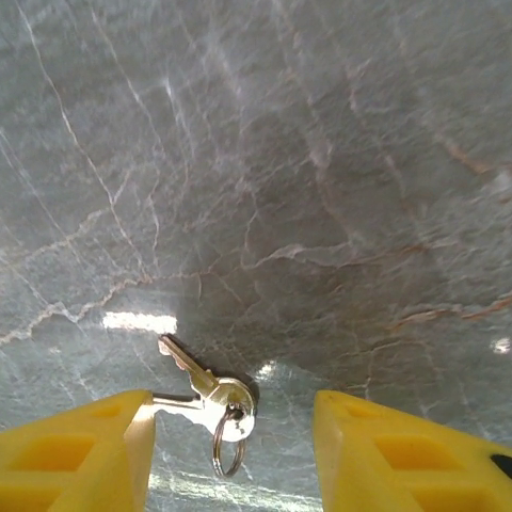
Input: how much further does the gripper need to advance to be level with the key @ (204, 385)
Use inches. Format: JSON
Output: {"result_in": 0.5}
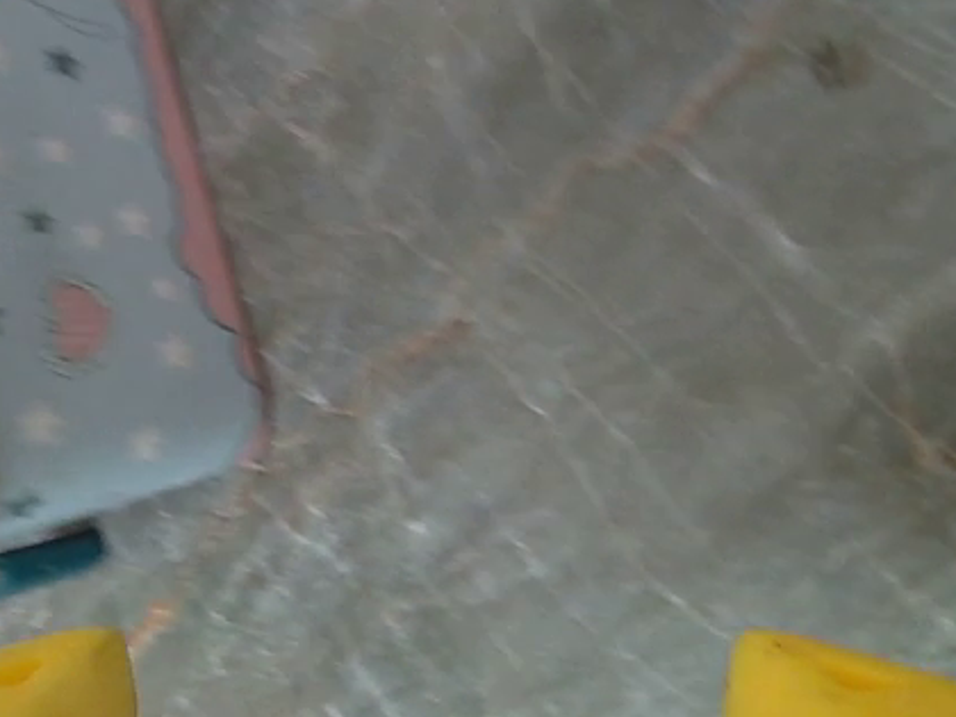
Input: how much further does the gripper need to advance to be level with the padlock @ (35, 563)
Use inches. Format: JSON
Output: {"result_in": 3.7}
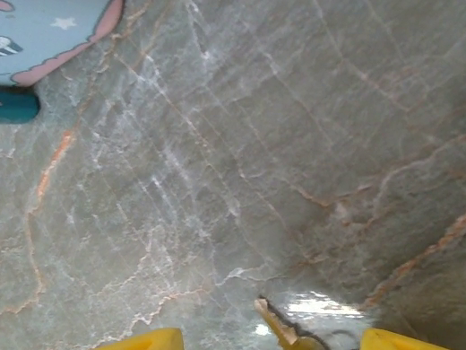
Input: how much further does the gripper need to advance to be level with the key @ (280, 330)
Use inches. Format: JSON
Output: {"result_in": 0.6}
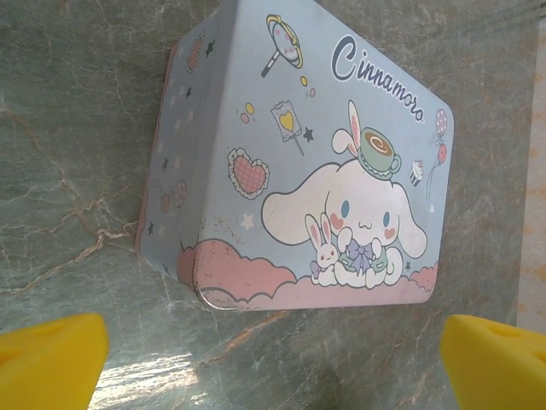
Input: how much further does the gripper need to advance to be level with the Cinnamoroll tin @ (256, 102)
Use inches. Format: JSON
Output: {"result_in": 2.3}
